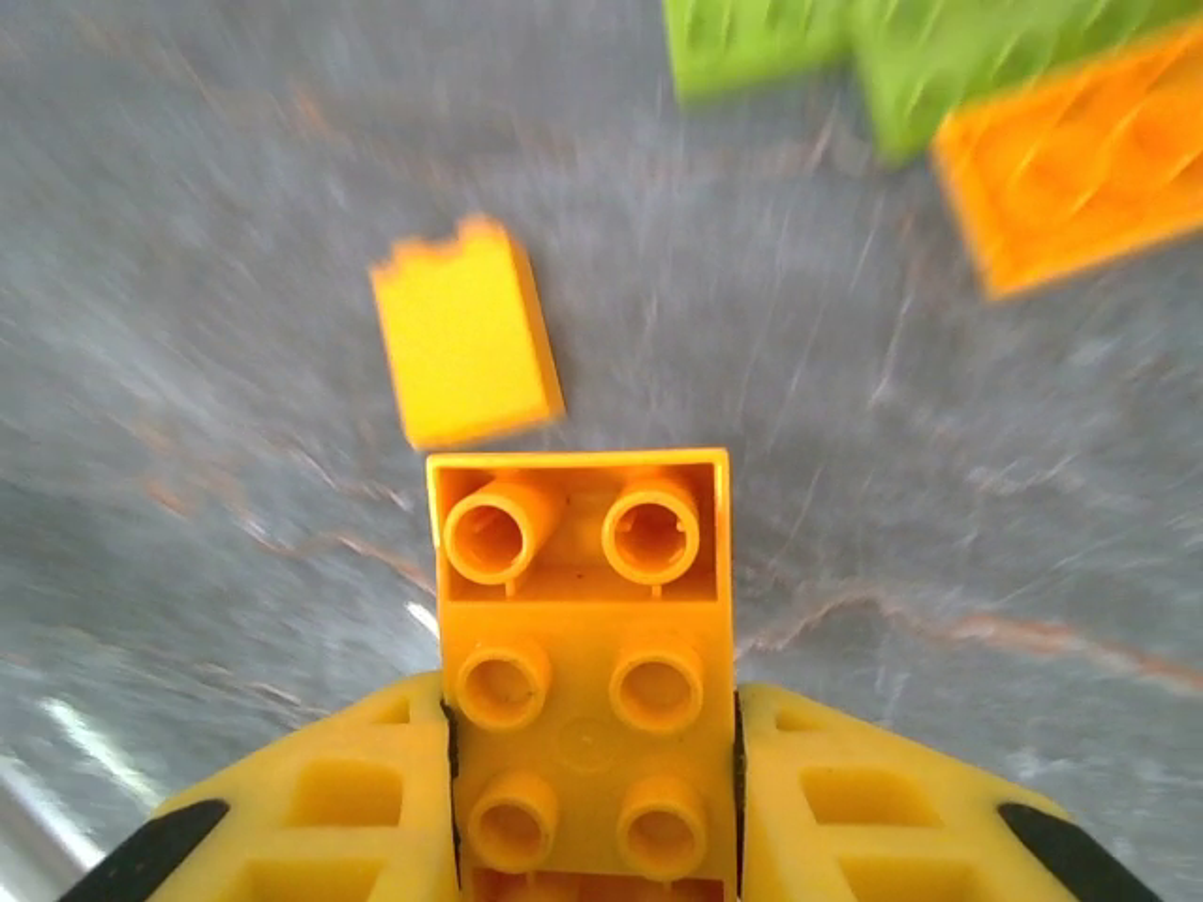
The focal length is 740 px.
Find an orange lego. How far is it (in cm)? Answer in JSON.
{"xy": [1076, 170], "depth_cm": 12.5}
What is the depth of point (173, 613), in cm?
18.3
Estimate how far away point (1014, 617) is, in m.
0.14
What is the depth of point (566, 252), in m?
0.16
